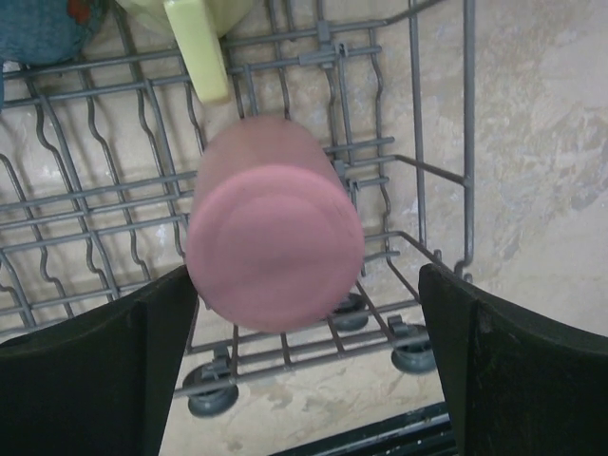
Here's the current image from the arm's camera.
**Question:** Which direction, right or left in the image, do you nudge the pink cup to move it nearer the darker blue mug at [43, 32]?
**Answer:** left

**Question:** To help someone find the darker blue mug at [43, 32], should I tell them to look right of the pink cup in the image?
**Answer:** no

